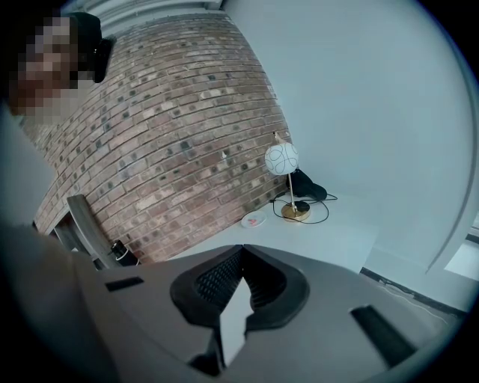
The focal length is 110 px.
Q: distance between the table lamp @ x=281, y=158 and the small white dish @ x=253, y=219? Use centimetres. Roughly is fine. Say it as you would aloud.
Forty centimetres
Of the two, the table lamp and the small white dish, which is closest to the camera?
The table lamp
